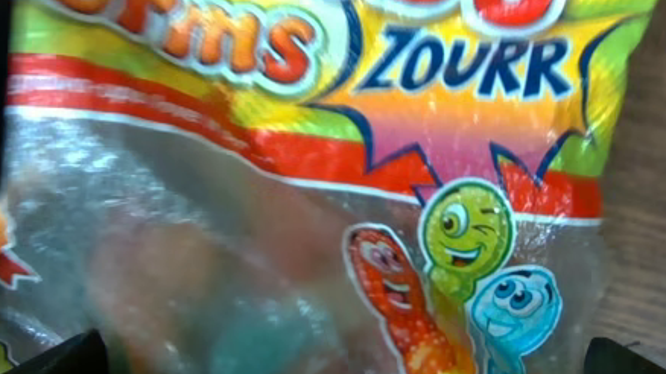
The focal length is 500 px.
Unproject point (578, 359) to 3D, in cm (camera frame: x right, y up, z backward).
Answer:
(5.5, -3.8, -10.8)

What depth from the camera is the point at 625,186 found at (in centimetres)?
11.6

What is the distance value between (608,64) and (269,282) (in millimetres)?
87

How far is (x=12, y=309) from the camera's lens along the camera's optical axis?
10.4 centimetres

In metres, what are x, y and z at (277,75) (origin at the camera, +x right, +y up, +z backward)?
(-0.012, 0.025, -0.110)

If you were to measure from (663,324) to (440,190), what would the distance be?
0.204 ft

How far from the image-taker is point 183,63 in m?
0.108

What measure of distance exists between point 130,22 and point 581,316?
119 millimetres

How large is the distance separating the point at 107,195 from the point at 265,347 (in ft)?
0.148

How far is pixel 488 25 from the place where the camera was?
10.5cm

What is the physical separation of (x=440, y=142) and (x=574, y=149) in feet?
0.097

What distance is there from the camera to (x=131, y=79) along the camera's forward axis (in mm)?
104

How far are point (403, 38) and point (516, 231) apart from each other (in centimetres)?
4.9

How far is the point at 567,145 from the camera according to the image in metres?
0.107

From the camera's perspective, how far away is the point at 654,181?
0.381 ft

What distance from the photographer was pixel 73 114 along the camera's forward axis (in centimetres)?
10.2

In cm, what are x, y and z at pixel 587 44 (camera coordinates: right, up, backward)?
(5.6, 3.1, -10.6)

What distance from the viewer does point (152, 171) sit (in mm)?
103
